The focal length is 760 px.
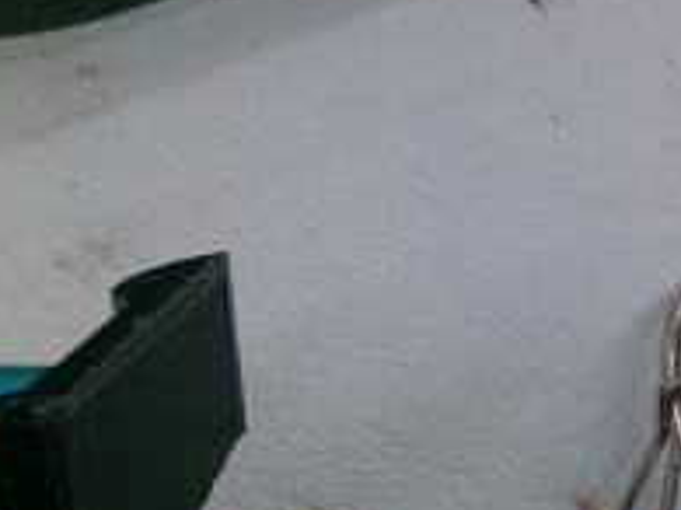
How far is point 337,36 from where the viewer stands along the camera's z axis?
196mm

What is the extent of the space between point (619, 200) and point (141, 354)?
0.118 metres

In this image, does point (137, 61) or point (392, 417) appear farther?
point (137, 61)

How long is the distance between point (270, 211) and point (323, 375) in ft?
0.133

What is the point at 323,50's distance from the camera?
0.194 meters

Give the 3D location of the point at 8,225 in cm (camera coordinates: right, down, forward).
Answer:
(-6.7, -0.6, 17.0)

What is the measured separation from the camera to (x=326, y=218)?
0.538 feet

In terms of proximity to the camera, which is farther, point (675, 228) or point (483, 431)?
point (675, 228)

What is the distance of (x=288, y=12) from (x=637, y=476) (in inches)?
5.64

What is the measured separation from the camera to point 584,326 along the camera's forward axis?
144mm

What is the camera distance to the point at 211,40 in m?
0.199

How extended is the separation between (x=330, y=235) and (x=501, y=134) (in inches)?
1.88

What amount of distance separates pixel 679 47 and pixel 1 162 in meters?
0.164

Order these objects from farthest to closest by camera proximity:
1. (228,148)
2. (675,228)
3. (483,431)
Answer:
1. (228,148)
2. (675,228)
3. (483,431)

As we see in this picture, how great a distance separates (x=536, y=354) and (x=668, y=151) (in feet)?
0.208

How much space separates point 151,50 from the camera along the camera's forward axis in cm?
19.8

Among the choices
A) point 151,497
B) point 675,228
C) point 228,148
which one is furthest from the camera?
point 228,148

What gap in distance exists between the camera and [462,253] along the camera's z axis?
0.513ft

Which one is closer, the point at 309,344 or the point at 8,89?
the point at 309,344

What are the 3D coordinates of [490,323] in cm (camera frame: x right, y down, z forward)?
(3.0, 1.3, 14.7)

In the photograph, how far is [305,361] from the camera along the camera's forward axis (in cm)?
14.6

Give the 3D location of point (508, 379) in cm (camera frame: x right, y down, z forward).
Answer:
(3.2, 2.3, 14.0)

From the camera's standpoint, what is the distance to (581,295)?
148 mm
